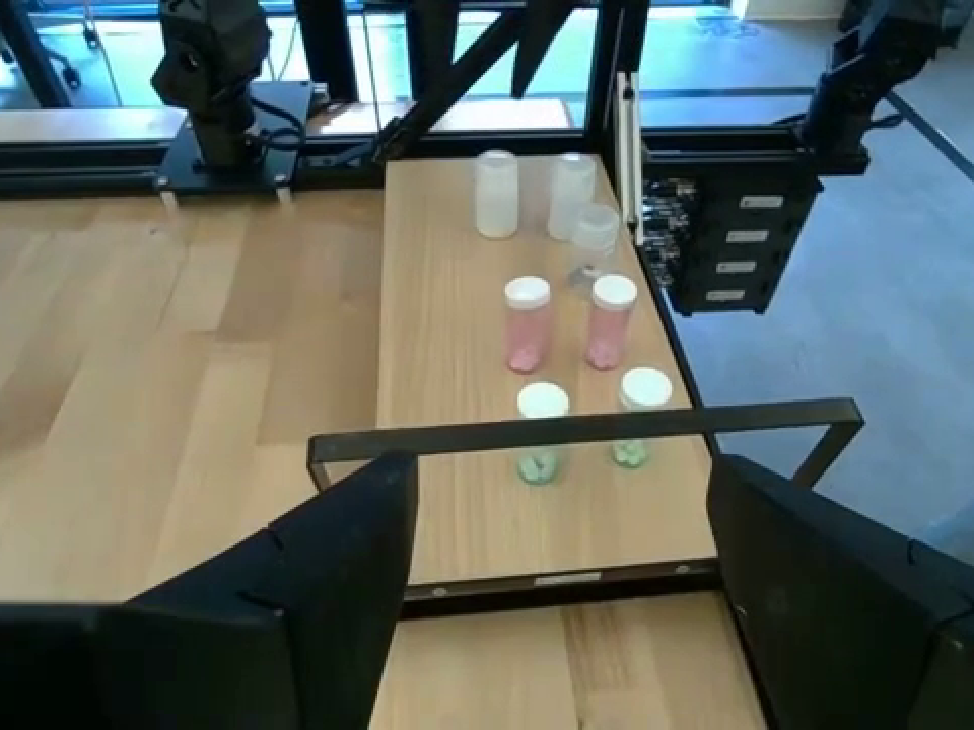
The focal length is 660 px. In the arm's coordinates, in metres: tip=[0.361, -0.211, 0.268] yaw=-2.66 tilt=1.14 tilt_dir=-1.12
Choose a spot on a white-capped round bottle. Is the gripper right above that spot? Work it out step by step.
White-capped round bottle: pixel (544, 398)
Spot straight below the gripper: below the image
Error right in the image ≈ 0.017 m
Error up in the image ≈ 0.167 m
Image right, in the arm's axes = (cos(yaw), sin(yaw)) = (cos(-2.66), sin(-2.66)) = (-0.886, -0.463)
Image up, in the arm's axes = (-sin(yaw), cos(yaw)) = (0.463, -0.886)
Move = error right * image right + error up * image up = 0.017 * (-0.886, -0.463) + 0.167 * (0.463, -0.886) = (0.062, -0.156) m
New position = tip + move = (0.361, -0.211) + (0.062, -0.156) = (0.423, -0.367) m
Length of the move = sqrt(0.062^2 + (-0.156)^2) = 0.168 m
Lined up (within 0.02 m)? 0.168 >= 0.02, so no
